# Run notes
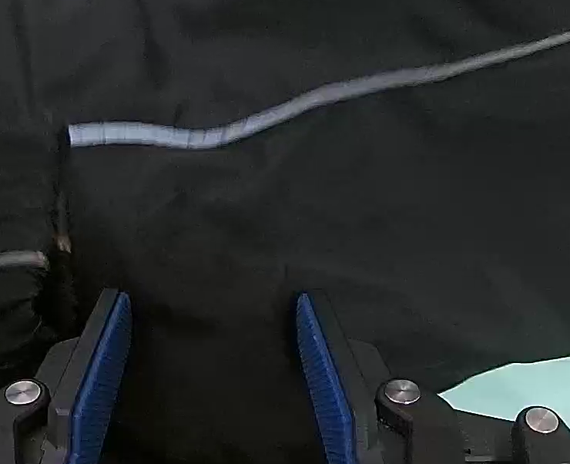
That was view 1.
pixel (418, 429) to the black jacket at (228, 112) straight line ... 100 mm
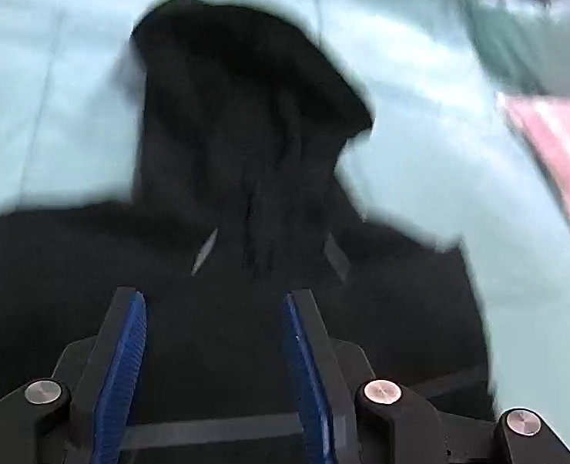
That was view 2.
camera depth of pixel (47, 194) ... 378 mm
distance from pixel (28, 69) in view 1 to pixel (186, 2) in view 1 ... 57 mm
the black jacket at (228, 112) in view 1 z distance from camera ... 135 mm
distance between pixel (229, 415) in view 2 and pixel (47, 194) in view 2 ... 241 mm
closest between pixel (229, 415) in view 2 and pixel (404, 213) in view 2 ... Pixel (229, 415) in view 2
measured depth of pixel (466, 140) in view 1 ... 139 mm
